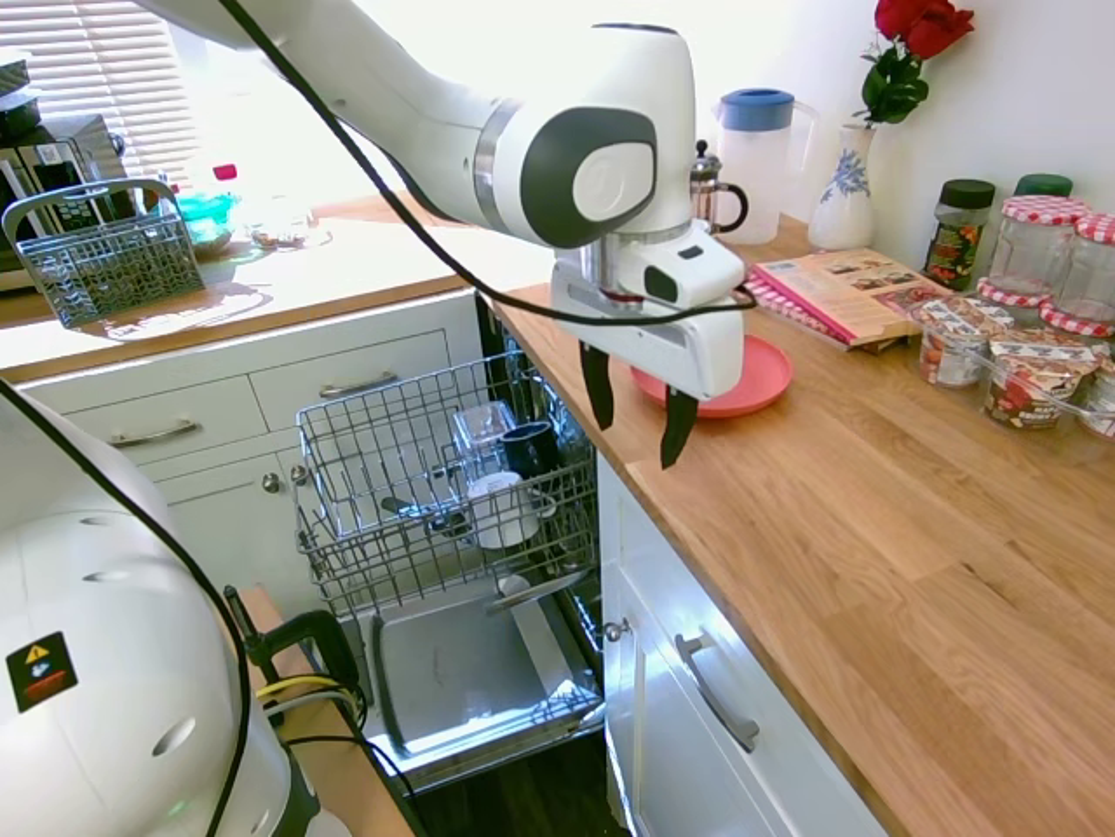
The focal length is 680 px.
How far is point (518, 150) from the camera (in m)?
0.405
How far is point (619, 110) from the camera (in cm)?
41.8
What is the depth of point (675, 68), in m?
0.443
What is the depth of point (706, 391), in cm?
51.8
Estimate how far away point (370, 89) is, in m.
0.417
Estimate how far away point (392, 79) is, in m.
0.427
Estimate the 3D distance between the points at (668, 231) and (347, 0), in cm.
25.0
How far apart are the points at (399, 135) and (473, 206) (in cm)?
6.7
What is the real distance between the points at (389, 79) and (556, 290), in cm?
24.4
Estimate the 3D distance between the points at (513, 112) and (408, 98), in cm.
7.6
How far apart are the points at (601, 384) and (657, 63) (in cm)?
28.6
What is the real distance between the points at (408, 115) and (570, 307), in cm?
22.6
